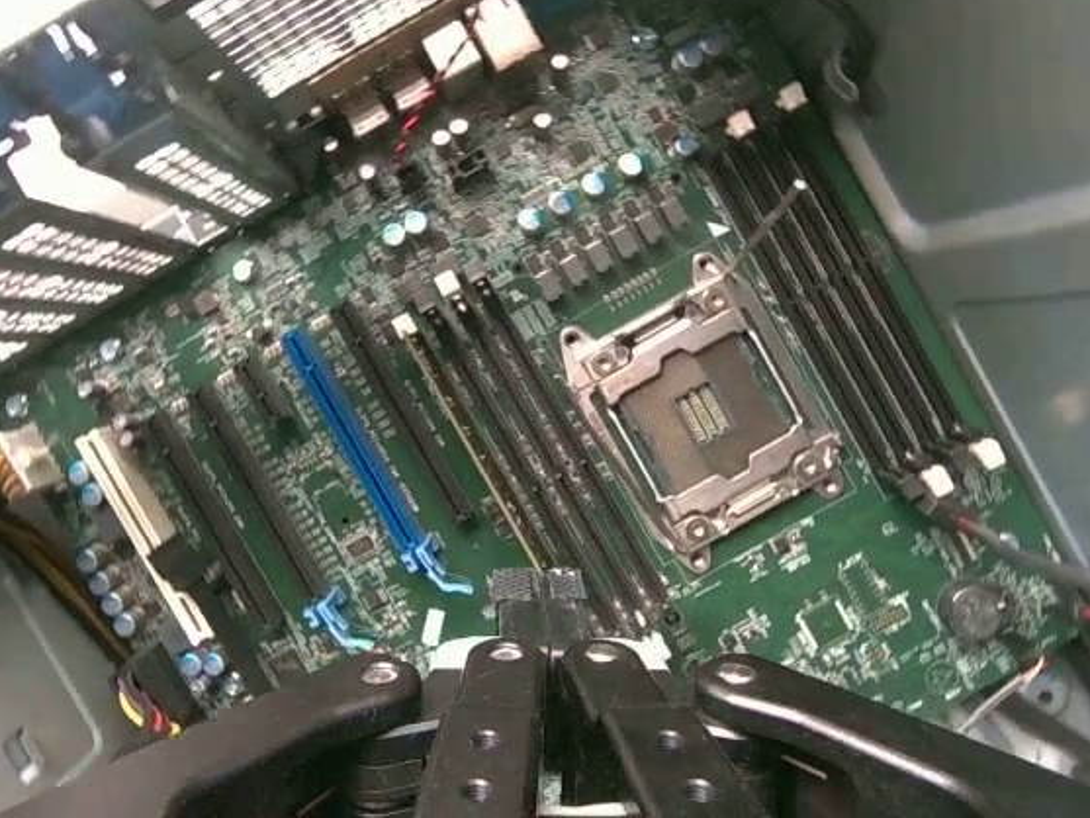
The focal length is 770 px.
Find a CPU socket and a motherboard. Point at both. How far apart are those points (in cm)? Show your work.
CPU socket: at (697, 398), depth ≈ 28.2 cm
Motherboard: at (597, 319), depth ≈ 28.4 cm
Gap in the image plane ≈ 4.6 cm
Depth gap = 28.4 - 28.2 = 0.2 cm
Distance = √(gap in the image plane² + depth gap²) = √(4.6² + 0.2²) = 4.6 cm
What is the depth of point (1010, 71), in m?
0.20
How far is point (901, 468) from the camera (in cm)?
27.3
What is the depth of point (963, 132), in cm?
22.4
